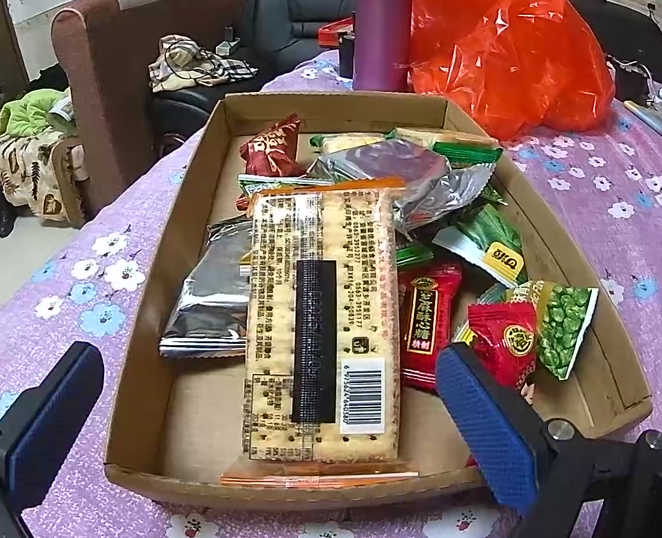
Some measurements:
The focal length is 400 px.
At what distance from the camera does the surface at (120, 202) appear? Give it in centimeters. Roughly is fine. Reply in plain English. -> The surface at (120, 202) lies at roughly 27cm from the camera.
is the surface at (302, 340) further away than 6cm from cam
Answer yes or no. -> Yes
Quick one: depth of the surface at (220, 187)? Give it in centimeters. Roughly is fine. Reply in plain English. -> Looking through the camera, the surface at (220, 187) is about 27cm away.
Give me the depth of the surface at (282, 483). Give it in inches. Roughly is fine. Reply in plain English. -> From the viewpoint of this photo, the surface at (282, 483) is 5in away.
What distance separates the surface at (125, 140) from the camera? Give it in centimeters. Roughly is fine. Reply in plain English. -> In camera coordinates, the surface at (125, 140) has a depth of 119cm.
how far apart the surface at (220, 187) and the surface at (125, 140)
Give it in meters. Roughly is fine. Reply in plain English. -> Going straight from the surface at (220, 187) to the surface at (125, 140) covers 1.17m.
